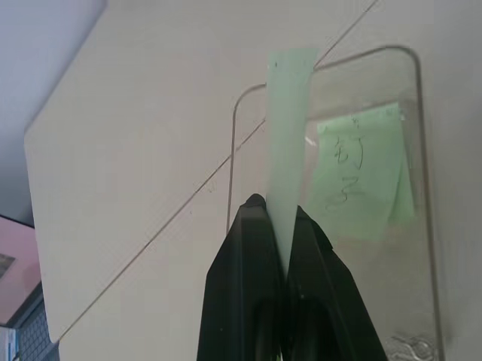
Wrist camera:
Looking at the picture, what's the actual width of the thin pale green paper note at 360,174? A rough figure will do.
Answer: 6cm
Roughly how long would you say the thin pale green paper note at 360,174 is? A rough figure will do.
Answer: 8cm
